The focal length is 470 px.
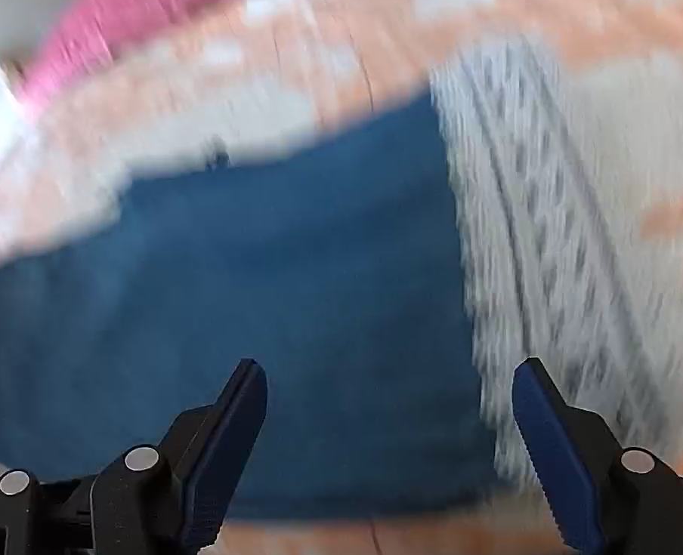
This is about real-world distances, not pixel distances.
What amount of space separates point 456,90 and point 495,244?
9.6cm

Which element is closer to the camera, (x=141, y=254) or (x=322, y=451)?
(x=322, y=451)

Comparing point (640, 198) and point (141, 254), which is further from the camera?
point (141, 254)

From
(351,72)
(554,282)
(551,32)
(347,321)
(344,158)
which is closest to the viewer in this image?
(554,282)

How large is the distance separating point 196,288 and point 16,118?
71.67 inches

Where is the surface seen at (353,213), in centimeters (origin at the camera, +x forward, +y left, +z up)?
(21.5, -0.6, 3.0)

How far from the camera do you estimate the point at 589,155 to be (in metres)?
0.189

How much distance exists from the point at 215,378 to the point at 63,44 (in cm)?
109.9

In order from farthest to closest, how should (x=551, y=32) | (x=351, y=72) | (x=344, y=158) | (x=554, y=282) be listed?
(x=351, y=72), (x=551, y=32), (x=344, y=158), (x=554, y=282)

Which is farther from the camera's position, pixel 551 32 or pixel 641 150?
pixel 551 32

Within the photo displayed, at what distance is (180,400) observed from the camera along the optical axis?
7.74 inches

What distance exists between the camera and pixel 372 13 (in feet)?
1.382

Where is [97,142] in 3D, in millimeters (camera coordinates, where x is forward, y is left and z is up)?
(511, 312, 164)

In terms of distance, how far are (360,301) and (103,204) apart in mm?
308

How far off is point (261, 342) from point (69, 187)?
15.62 inches

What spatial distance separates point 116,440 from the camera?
0.195m

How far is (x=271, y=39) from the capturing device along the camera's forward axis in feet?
1.572

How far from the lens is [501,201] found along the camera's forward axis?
0.190m

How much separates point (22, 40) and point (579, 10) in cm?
256.3

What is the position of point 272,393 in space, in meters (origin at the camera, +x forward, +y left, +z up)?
(0.183, 0.028, -0.047)

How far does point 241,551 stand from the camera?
0.562 ft

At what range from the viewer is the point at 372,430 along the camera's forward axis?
0.158 metres

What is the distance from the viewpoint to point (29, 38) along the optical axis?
1.790 m
